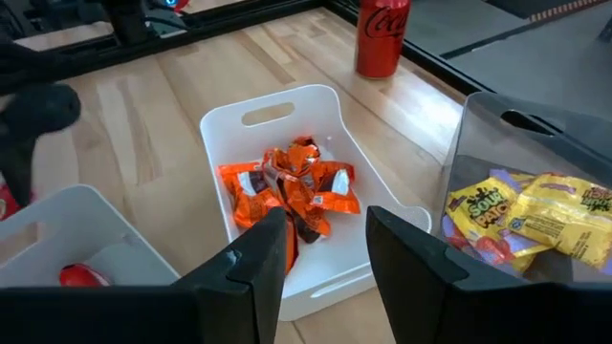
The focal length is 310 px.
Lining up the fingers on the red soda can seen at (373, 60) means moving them 0.086 m right and 0.046 m up.
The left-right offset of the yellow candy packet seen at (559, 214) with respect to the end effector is 0.194 m right.
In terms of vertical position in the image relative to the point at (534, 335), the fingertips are further up.
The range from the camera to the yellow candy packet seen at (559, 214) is 0.248 m.
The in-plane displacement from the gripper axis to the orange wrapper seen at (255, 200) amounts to 0.056 m left and 0.074 m down.
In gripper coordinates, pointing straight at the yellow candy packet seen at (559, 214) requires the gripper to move down.
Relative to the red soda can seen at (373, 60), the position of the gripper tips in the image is lower.
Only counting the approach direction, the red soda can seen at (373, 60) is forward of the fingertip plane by 0.371 m.
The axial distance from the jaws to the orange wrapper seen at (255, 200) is 0.169 m.
